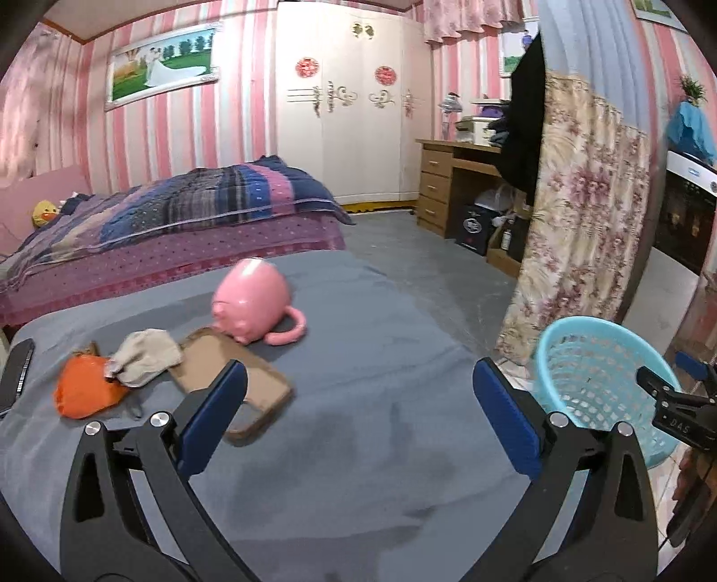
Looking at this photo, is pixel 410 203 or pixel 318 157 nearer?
pixel 318 157

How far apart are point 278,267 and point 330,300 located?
0.11 meters

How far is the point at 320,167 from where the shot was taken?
2264mm

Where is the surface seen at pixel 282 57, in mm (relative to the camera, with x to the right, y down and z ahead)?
(-633, -1895, 1654)

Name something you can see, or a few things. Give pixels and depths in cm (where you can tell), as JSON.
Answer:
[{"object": "wardrobe", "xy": [350, 112], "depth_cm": 212.5}, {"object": "grey cloth", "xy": [359, 483], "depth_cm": 15.2}, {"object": "orange crumpled bag", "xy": [85, 394]}, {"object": "overturned pink pig mug", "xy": [253, 300], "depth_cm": 25.8}, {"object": "brown phone case", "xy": [263, 385], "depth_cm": 22.3}, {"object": "bed", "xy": [156, 224], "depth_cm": 81.4}]

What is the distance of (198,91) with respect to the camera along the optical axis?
1.91 m

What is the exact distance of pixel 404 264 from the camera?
63.73 inches

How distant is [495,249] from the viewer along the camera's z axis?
1610 millimetres

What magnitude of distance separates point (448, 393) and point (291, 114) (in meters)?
2.38

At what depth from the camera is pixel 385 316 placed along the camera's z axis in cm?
31.7

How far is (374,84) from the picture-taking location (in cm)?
206.4

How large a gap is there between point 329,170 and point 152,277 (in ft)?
6.04

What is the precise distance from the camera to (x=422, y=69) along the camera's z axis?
2128 millimetres

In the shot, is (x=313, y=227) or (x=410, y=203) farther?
(x=410, y=203)

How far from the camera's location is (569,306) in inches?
29.77

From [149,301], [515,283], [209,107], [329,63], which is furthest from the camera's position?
[209,107]

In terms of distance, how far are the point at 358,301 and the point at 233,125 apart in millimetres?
2812

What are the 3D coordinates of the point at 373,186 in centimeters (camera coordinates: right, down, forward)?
(15.1, -94.2, 255.2)
